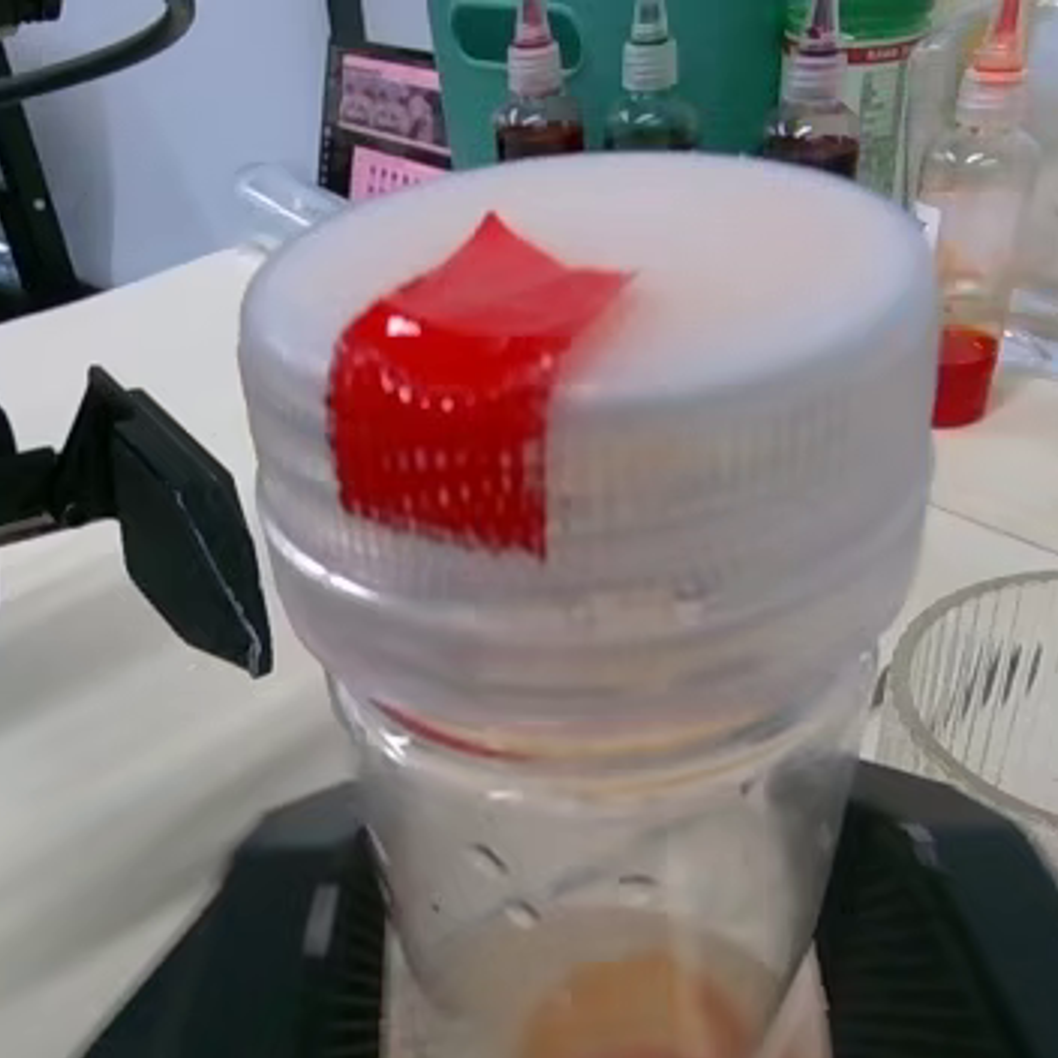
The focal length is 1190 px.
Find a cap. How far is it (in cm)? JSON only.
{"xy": [731, 449], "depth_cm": 5.7}
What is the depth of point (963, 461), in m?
0.419
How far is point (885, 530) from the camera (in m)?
0.063
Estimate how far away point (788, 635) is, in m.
0.063
